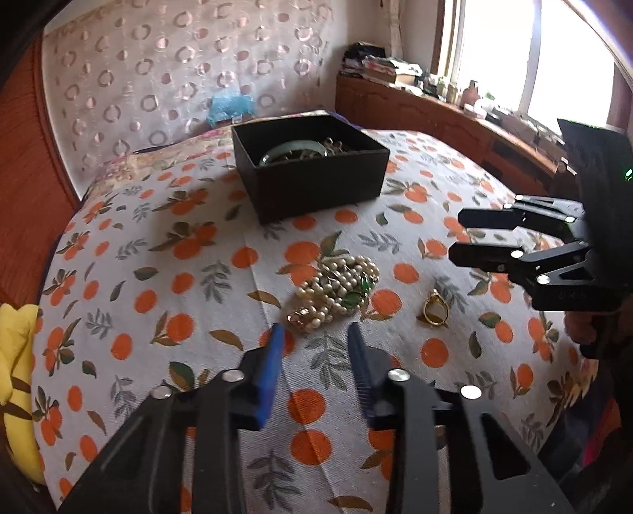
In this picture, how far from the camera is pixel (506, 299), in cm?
About 16.8 centimetres.
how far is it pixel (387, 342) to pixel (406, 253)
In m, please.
About 0.083 metres.
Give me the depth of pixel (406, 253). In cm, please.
About 19.5 centimetres.
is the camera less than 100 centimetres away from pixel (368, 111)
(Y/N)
N.
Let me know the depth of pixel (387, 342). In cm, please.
About 14.4 centimetres.
